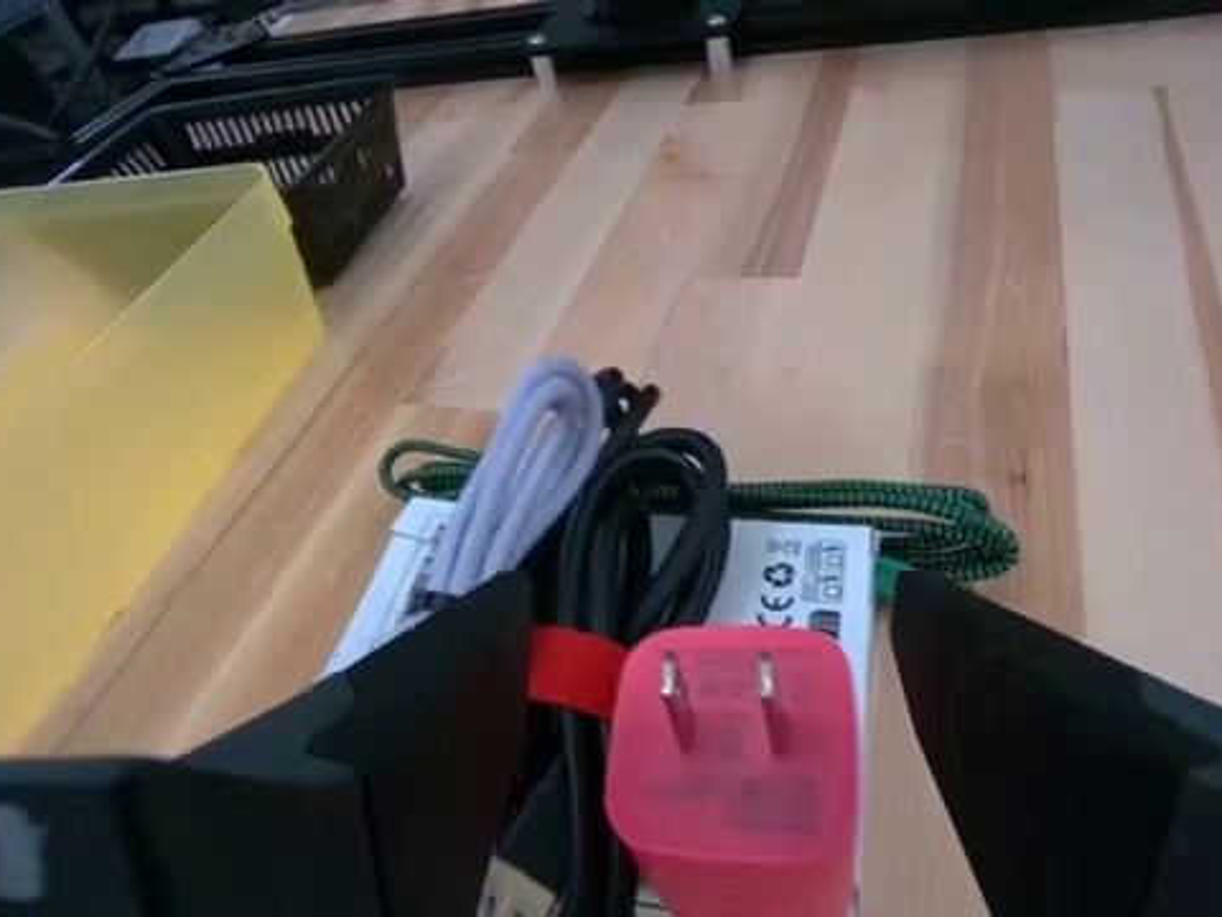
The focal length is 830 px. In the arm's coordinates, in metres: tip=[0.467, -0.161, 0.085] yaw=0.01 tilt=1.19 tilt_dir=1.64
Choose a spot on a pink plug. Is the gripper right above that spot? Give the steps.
Pink plug: pixel (731, 747)
Spot straight below the gripper: (729, 673)
Gap right in the picture ≈ 0.000 m
Gap up in the picture ≈ -0.011 m
Picture right, in the arm's axes = (cos(yaw), sin(yaw)) = (cos(0.01), sin(0.01)) = (1.000, 0.010)
Picture up, in the arm's axes = (-sin(yaw), cos(yaw)) = (-0.010, 1.000)
Move = gap right · picture right + gap up · picture up = 0.000 · (1.000, 0.010) + (-0.011) · (-0.010, 1.000) = (0.000, -0.011) m
New position = tip + move = (0.467, -0.161) + (0.000, -0.011) = (0.467, -0.172) m
Distance to move = √(0.000² + (-0.011)²) = 0.011 m
Lined up (within 0.02 m)? 0.011 < 0.02, so yes
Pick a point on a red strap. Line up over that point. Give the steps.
Red strap: pixel (571, 668)
Spot straight below the gripper: (729, 673)
Gap right in the picture ≈ -0.027 m
Gap up in the picture ≈ 0.011 m
Picture right, in the arm's axes = (cos(yaw), sin(yaw)) = (cos(0.01), sin(0.01)) = (1.000, 0.010)
Picture up, in the arm's axes = (-sin(yaw), cos(yaw)) = (-0.010, 1.000)
Move = gap right · picture right + gap up · picture up = -0.027 · (1.000, 0.010) + 0.011 · (-0.010, 1.000) = (-0.027, 0.011) m
New position = tip + move = (0.467, -0.161) + (-0.027, 0.011) = (0.440, -0.150) m
Distance to move = √((-0.027)² + 0.011²) = 0.029 m
Lined up before moving (within 0.02 m)? 0.029 ≥ 0.02, so no
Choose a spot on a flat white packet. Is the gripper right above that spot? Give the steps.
Flat white packet: pixel (800, 574)
Spot straight below the gripper: (729, 673)
Gap right in the picture ≈ 0.015 m
Gap up in the picture ≈ 0.048 m
Picture right, in the arm's axes = (cos(yaw), sin(yaw)) = (cos(0.01), sin(0.01)) = (1.000, 0.010)
Picture up, in the arm's axes = (-sin(yaw), cos(yaw)) = (-0.010, 1.000)
Move = gap right · picture right + gap up · picture up = 0.015 · (1.000, 0.010) + 0.048 · (-0.010, 1.000) = (0.015, 0.048) m
New position = tip + move = (0.467, -0.161) + (0.015, 0.048) = (0.482, -0.113) m
Distance to move = √(0.015² + 0.048²) = 0.050 m
Lined up (within 0.02 m)? 0.050 ≥ 0.02, so no
